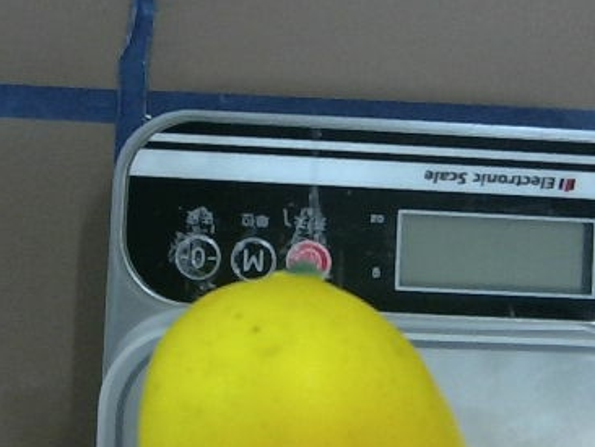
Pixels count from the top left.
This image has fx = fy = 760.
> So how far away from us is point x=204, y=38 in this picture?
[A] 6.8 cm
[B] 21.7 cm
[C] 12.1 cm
B
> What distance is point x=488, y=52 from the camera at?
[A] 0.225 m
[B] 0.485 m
A
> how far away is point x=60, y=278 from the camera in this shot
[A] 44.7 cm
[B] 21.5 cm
B
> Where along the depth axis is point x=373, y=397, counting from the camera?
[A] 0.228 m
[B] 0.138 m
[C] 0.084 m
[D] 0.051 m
B
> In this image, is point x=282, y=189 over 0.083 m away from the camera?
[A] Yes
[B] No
A
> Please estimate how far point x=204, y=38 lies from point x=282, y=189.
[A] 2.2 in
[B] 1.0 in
A
